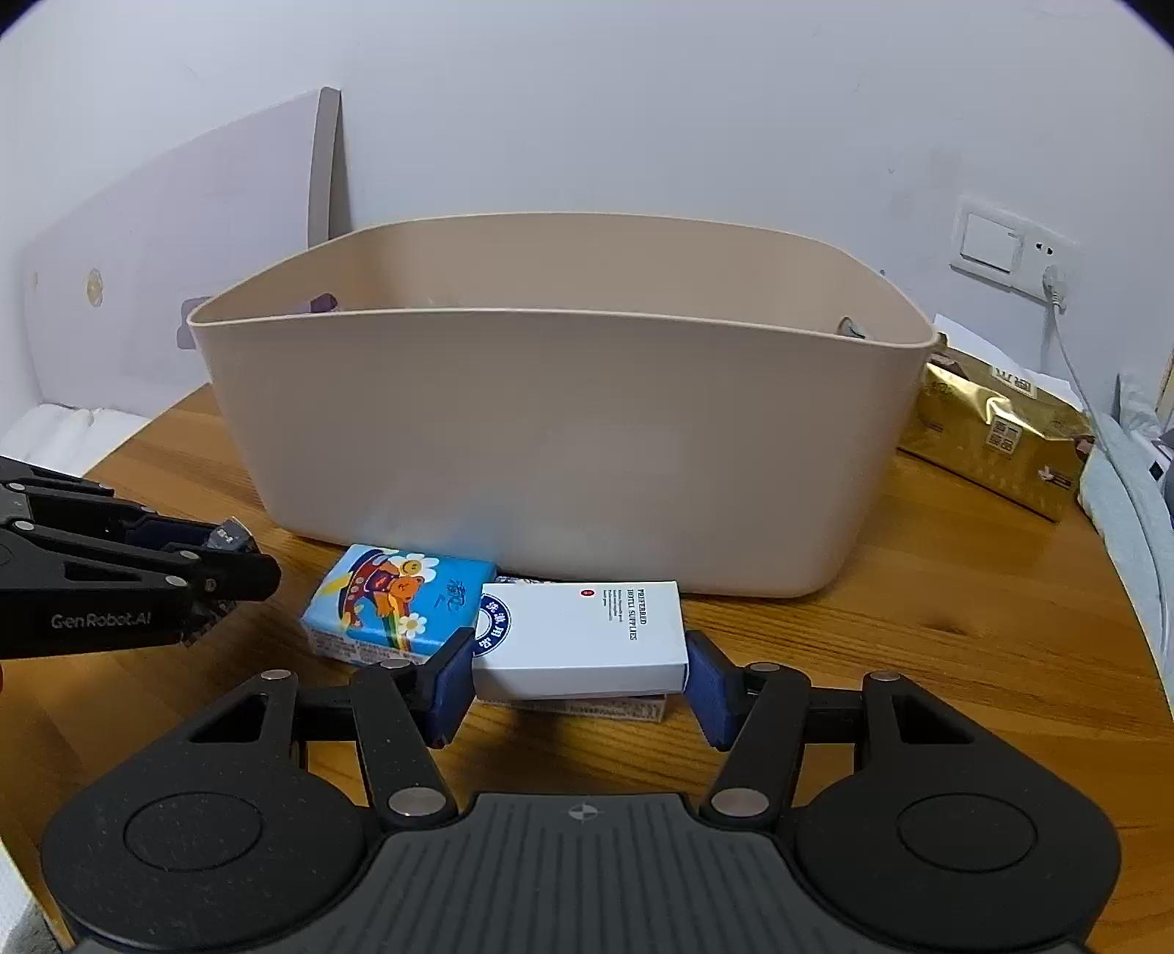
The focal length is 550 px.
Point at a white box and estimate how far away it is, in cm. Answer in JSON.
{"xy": [556, 641], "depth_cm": 13.2}
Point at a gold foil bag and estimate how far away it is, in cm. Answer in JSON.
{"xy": [980, 422], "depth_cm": 26.0}
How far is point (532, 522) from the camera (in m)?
0.190
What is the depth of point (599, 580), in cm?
20.8
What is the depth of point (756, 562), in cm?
19.1
